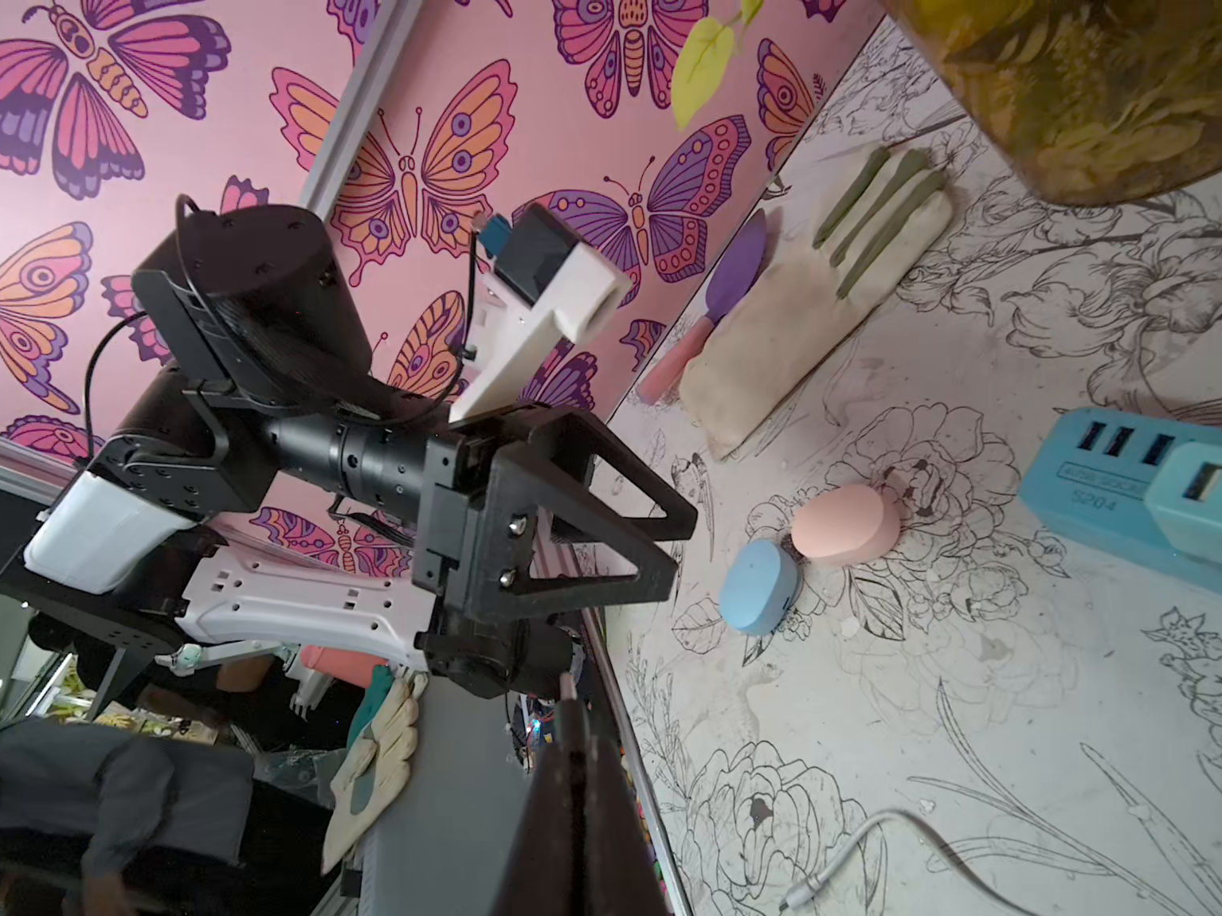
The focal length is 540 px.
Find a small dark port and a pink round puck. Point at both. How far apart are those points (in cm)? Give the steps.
Small dark port: pixel (1207, 472), depth ~ 16.6 cm
Pink round puck: pixel (846, 526), depth ~ 31.6 cm
Gap across the image ~ 4.7 cm
Depth gap = 31.6 - 16.6 = 15.0 cm
Distance = sqrt(gap across the image**2 + depth gap**2) = sqrt(4.7**2 + 15.0**2) = 15.7 cm
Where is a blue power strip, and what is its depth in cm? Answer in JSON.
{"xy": [1106, 449], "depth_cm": 22.6}
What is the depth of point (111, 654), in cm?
41.5
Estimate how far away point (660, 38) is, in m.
0.577
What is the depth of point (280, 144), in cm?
55.4
